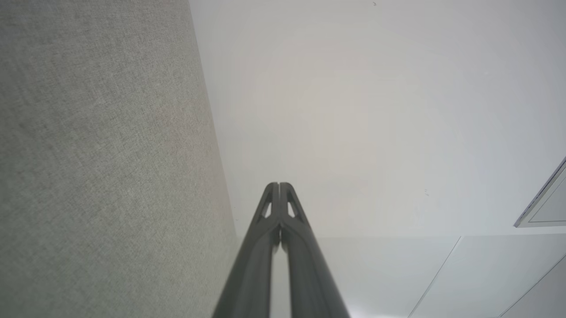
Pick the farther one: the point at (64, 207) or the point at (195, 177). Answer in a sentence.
Comparing how far the point at (64, 207) and the point at (195, 177) are from the camera, the farther is the point at (195, 177).
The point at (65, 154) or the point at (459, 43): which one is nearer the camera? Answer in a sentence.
The nearer to the camera, of the point at (65, 154) and the point at (459, 43), is the point at (65, 154).
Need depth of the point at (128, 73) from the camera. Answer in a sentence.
The point at (128, 73) lies at roughly 186 mm from the camera.
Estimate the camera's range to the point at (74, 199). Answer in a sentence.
The z-distance from the camera to the point at (74, 199) is 136 mm.
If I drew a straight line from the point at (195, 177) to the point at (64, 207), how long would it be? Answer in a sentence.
Going straight from the point at (195, 177) to the point at (64, 207) covers 184 mm.
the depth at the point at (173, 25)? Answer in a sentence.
The point at (173, 25) is at a depth of 268 mm.
